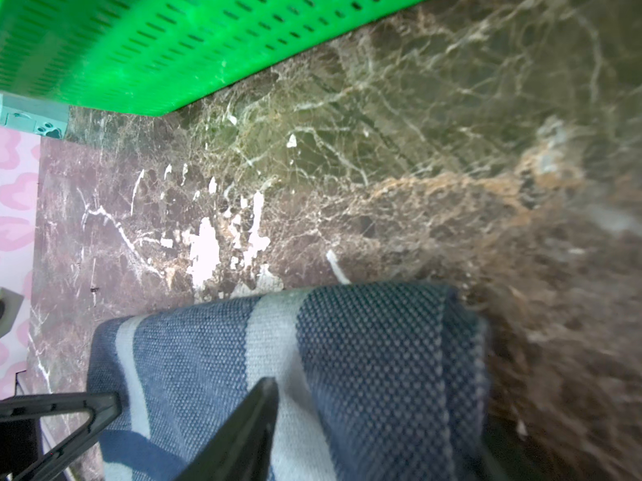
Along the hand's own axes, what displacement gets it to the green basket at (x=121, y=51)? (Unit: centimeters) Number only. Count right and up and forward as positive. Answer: (-9.6, 10.1, 6.7)
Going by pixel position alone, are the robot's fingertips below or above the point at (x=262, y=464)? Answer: above
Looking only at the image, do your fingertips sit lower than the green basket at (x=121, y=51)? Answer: yes
